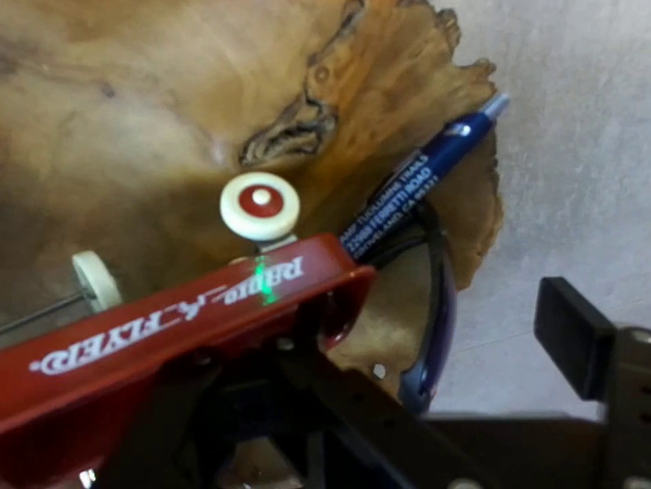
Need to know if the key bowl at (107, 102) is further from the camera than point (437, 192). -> No.
